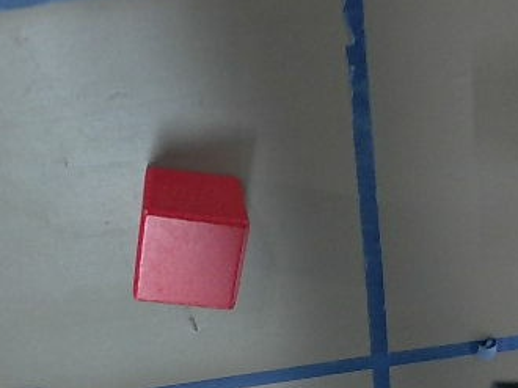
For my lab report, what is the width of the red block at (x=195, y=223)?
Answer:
The physical width of the red block at (x=195, y=223) comes out to 0.048 meters.
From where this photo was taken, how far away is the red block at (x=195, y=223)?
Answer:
The red block at (x=195, y=223) lies at roughly 0.326 meters from the camera.
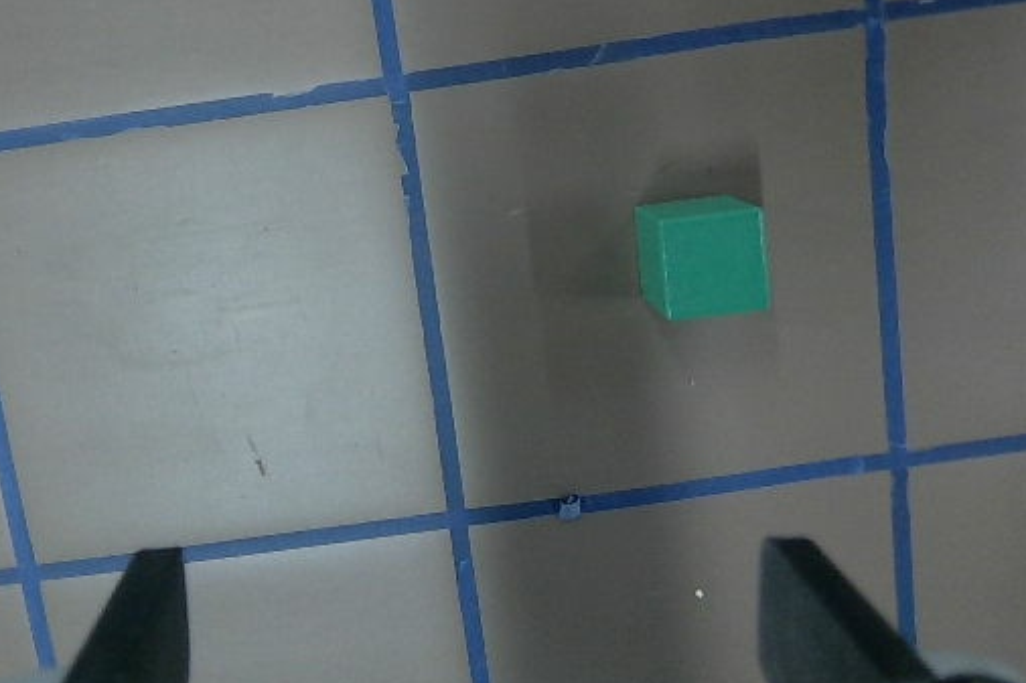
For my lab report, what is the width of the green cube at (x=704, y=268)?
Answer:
The physical width of the green cube at (x=704, y=268) comes out to 0.062 meters.
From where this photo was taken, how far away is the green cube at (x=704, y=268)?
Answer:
The green cube at (x=704, y=268) lies at roughly 0.439 meters from the camera.
